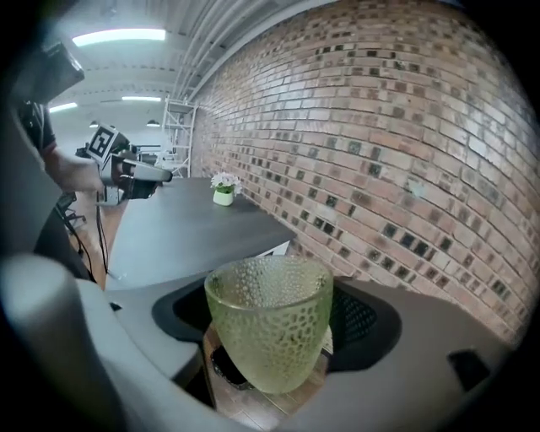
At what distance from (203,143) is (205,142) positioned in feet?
0.307

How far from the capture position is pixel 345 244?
1.651 ft

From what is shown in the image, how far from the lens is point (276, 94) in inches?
24.80

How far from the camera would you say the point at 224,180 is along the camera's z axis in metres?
0.726

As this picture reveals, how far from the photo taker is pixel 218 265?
1.300 feet

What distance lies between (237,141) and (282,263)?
113.6 cm

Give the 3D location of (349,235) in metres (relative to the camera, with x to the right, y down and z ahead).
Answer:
(0.338, 0.098, 0.487)

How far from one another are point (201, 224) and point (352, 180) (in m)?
0.692

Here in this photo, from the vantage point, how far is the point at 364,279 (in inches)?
17.56

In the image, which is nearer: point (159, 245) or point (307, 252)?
point (159, 245)

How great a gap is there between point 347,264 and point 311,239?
0.208 m

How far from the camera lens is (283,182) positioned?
70.8 cm

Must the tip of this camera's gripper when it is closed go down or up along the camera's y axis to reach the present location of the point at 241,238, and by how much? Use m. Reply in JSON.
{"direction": "down", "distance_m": 0.061}

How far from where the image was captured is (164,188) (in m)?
0.814

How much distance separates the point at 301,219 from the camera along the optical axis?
0.654m

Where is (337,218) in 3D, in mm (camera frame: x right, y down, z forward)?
(292, 27, 520)

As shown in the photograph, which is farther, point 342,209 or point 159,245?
point 342,209

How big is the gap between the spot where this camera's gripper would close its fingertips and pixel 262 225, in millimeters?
581

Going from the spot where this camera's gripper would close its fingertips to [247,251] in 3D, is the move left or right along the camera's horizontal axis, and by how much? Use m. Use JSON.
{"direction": "left", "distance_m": 0.082}

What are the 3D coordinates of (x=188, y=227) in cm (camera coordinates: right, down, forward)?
(-37.0, 6.7, 52.2)

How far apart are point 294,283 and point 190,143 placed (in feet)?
9.925

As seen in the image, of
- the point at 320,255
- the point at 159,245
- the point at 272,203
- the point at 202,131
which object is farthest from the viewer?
the point at 202,131

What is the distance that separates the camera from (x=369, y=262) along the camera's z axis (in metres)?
0.432

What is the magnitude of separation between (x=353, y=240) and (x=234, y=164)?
1.030 metres

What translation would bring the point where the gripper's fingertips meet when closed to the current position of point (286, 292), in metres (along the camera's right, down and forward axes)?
(0.020, 0.010, -0.015)

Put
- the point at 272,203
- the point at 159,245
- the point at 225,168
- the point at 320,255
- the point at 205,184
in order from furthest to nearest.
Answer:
the point at 225,168
the point at 205,184
the point at 272,203
the point at 320,255
the point at 159,245

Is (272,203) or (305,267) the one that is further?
(272,203)
